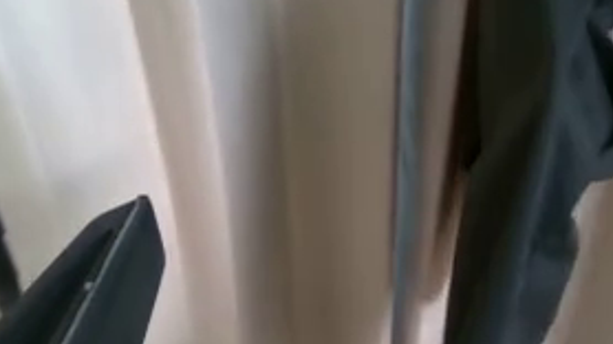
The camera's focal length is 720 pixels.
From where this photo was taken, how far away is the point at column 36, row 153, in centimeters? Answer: 74.3 centimeters
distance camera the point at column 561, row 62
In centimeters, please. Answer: 30.6 centimeters
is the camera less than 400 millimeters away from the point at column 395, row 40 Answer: no
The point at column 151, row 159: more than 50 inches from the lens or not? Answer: no
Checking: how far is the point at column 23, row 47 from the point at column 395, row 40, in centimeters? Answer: 33.9 centimeters
